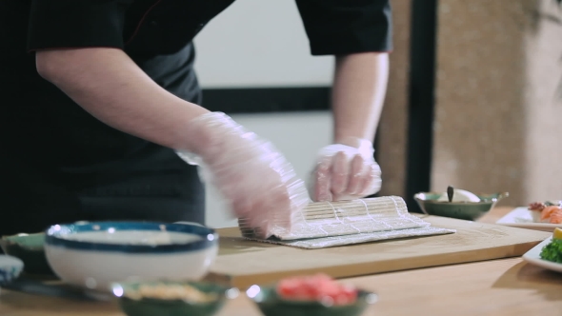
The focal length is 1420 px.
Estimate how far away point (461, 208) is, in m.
2.063
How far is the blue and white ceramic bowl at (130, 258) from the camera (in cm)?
142.4
